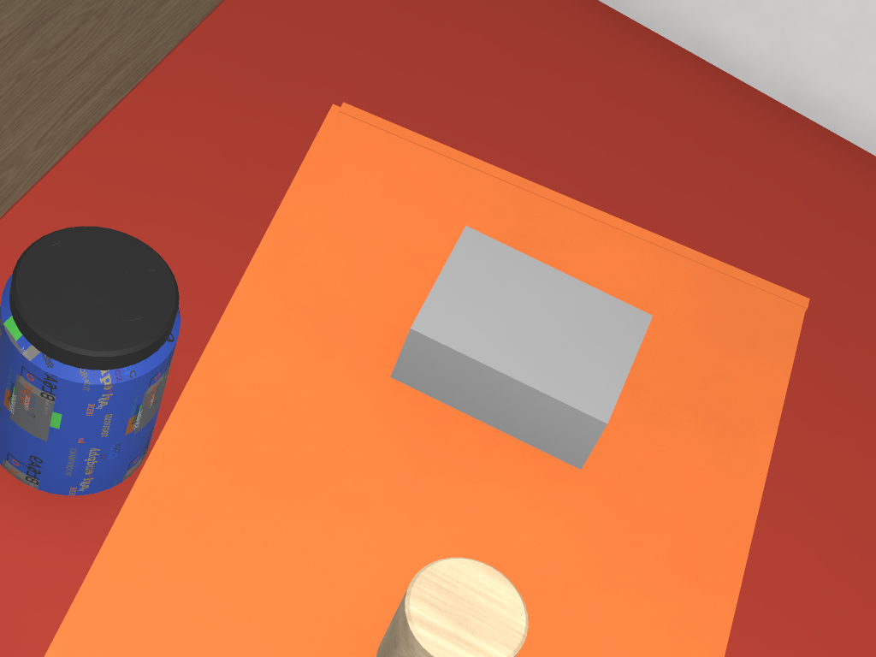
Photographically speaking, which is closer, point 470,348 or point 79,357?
point 470,348

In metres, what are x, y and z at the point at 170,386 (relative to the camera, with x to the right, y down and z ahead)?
(-0.151, 0.033, 1.083)

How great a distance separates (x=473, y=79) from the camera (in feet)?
4.281

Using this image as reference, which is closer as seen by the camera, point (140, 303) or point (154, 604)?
point (154, 604)

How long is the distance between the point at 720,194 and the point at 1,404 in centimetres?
53.8

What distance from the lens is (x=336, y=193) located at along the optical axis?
74.5cm

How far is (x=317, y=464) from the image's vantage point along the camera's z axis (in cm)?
66.4

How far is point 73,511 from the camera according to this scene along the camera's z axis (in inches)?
40.01

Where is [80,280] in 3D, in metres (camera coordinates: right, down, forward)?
(-0.177, -0.024, 0.950)

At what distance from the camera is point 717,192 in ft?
4.264

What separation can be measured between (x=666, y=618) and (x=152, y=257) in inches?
15.91

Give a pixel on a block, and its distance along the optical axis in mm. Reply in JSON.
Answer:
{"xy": [522, 347], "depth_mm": 682}

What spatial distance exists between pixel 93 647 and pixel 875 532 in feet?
2.187

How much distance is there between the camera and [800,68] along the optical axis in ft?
4.425

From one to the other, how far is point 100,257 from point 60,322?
47 millimetres

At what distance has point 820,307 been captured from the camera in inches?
49.55

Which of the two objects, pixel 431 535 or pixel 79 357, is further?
pixel 79 357

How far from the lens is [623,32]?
1376 millimetres
